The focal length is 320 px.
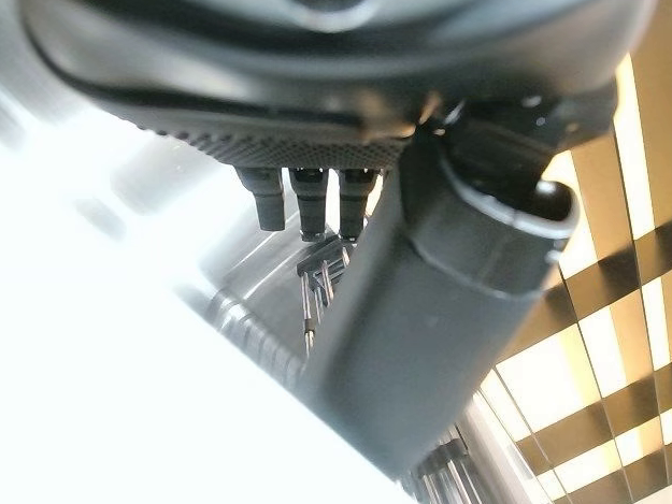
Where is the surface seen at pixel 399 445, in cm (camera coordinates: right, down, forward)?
(1.5, 4.7, 7.7)

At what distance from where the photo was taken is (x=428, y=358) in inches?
2.58

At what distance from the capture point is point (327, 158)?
82 mm

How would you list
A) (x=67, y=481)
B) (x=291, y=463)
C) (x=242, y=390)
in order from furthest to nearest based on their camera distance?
1. (x=242, y=390)
2. (x=291, y=463)
3. (x=67, y=481)

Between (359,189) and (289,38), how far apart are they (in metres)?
0.10

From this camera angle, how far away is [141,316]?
2.73 inches

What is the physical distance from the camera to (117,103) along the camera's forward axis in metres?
0.06

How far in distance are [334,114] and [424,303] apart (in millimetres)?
37

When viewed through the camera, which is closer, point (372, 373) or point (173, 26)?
point (173, 26)

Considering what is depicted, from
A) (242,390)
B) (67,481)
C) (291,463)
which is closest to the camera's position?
(67,481)

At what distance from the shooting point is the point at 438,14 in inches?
1.69

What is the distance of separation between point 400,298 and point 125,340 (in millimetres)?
53

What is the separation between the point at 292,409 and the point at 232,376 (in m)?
0.04

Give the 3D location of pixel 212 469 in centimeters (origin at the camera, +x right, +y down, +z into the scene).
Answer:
(-2.6, 4.5, 6.7)

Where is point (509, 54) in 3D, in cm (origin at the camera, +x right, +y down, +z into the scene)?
(2.3, -2.6, 4.4)

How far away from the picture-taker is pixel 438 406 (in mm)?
72

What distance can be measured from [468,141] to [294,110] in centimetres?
2.9

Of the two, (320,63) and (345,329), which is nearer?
(320,63)

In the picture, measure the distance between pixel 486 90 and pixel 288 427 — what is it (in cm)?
6.7

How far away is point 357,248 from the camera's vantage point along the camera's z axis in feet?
0.23

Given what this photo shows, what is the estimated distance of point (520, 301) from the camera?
0.06 meters

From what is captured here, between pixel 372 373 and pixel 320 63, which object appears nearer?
pixel 320 63

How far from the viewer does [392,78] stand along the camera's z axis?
4.8cm
